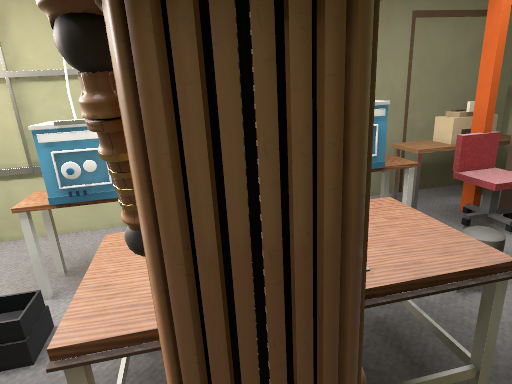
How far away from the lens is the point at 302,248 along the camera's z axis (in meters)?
0.473

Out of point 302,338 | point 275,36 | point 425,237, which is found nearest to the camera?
point 275,36

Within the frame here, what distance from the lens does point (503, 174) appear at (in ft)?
11.276

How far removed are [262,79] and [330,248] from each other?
0.841ft

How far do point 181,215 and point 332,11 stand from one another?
31.0 centimetres

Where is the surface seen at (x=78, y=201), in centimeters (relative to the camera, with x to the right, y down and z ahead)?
(-133.1, 7.1, 247.9)

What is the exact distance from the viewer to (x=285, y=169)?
457 millimetres

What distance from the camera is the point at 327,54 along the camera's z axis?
40.5cm

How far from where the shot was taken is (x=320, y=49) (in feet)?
1.331

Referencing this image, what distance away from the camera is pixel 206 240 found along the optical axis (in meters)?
0.439

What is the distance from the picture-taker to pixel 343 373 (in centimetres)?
57.1

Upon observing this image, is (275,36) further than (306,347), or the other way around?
(306,347)

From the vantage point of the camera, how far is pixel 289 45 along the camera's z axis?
15.39 inches

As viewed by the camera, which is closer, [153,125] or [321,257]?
[153,125]

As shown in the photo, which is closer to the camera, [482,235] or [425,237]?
[425,237]

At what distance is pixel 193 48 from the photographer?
1.214ft

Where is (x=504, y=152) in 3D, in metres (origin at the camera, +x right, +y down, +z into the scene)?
(3.763, -0.598, 5.008)

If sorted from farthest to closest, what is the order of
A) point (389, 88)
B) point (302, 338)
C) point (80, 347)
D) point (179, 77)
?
point (389, 88) → point (80, 347) → point (302, 338) → point (179, 77)

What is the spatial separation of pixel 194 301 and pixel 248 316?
0.082 meters

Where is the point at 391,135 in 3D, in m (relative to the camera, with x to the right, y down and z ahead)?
(1.839, -0.767, 4.490)

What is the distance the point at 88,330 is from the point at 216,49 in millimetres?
1094

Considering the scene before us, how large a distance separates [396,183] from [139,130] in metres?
4.425

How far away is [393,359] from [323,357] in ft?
5.557
